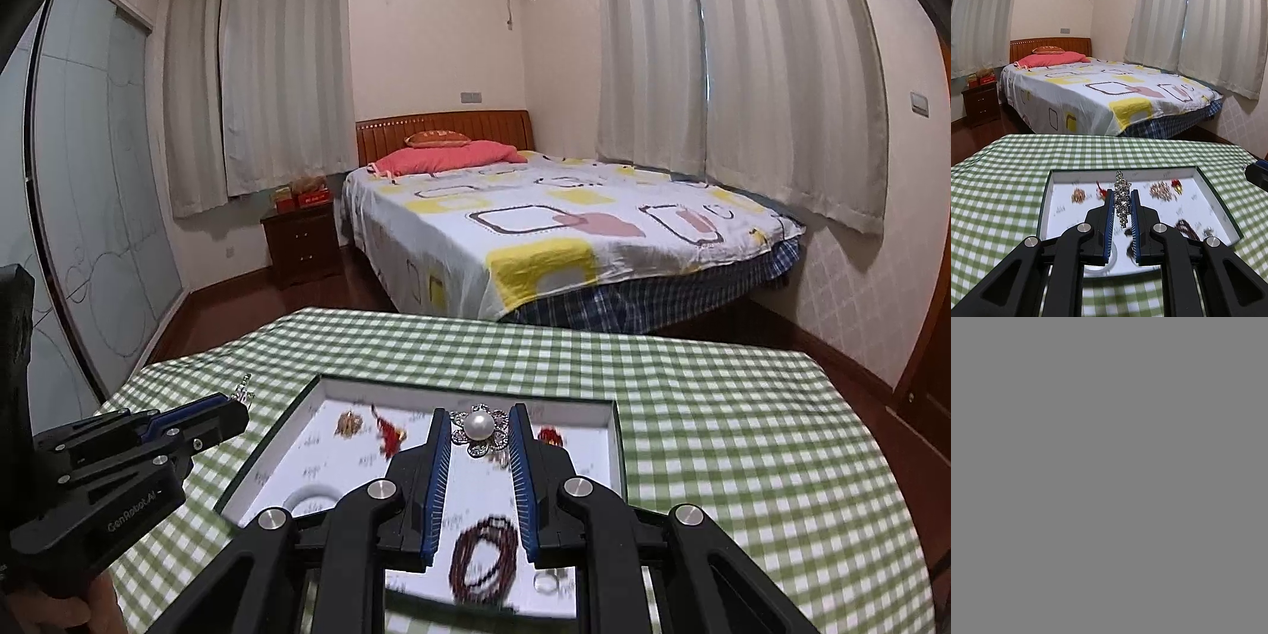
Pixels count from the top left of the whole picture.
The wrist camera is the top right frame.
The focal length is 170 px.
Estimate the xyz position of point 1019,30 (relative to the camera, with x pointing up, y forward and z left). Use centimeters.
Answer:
(172.3, 161.8, 128.3)

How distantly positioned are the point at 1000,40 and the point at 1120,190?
242.1 cm

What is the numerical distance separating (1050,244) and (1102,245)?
26 mm

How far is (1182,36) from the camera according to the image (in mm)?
1378

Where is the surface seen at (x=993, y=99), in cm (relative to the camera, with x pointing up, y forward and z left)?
(67.2, 159.5, 139.0)

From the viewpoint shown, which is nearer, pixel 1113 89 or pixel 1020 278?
pixel 1020 278

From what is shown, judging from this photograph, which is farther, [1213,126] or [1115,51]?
[1115,51]

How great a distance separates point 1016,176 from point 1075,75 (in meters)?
0.904

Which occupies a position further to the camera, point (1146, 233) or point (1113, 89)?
point (1113, 89)

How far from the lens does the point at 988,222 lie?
0.247 metres

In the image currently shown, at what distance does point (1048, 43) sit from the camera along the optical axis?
1.967m

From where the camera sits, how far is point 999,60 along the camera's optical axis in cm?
158.7

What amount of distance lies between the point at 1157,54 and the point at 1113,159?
174.2 centimetres

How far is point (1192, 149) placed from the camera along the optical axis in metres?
0.534

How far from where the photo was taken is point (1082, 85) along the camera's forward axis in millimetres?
768

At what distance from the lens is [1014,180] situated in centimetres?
34.8

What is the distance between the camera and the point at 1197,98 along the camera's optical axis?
3.588 feet
